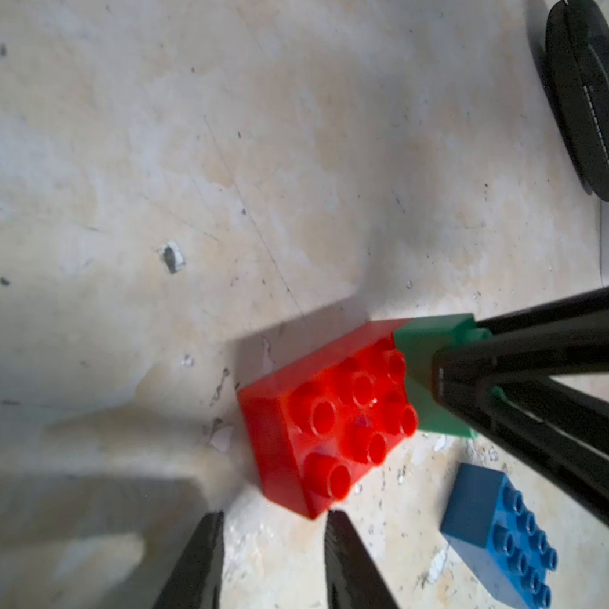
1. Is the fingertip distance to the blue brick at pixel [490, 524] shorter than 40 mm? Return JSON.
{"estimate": false}
